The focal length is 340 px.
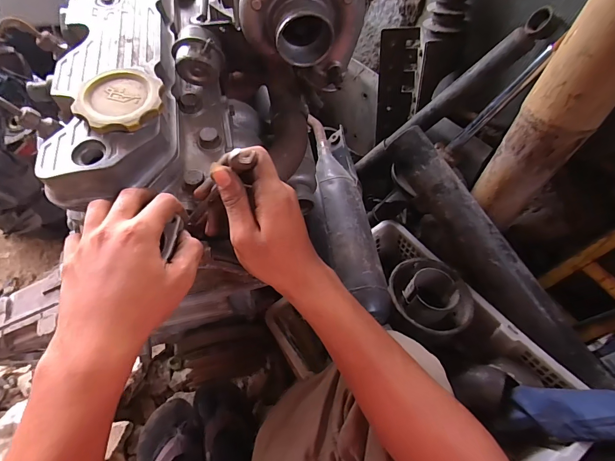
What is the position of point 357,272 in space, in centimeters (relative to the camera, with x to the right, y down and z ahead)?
(8.4, 6.8, 56.1)

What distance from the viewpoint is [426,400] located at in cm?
29.7

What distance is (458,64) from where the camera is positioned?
61.5 cm

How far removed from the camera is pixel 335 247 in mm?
595

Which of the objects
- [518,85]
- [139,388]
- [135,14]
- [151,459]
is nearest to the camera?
[135,14]

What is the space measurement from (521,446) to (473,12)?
74.5 centimetres

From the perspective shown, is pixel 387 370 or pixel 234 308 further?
pixel 234 308

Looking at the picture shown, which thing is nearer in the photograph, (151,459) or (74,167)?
(74,167)

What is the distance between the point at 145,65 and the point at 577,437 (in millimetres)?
710

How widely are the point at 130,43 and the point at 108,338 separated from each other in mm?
302

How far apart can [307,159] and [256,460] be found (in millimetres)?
479

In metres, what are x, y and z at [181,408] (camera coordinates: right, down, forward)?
(-0.250, 0.354, 0.693)

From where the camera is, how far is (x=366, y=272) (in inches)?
22.05

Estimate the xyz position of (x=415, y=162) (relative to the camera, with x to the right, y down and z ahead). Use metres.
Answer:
(0.191, -0.120, 0.591)

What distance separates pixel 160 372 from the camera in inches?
30.42

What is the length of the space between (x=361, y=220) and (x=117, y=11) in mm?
469

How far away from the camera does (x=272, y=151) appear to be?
1.376 feet

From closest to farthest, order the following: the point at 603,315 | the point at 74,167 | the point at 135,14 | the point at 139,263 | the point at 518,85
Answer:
the point at 139,263 → the point at 74,167 → the point at 135,14 → the point at 518,85 → the point at 603,315

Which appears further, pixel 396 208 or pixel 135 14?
pixel 396 208

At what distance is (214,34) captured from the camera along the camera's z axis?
382 mm

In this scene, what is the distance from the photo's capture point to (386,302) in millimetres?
558

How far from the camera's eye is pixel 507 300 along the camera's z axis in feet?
1.845

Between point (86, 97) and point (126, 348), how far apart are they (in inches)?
8.80
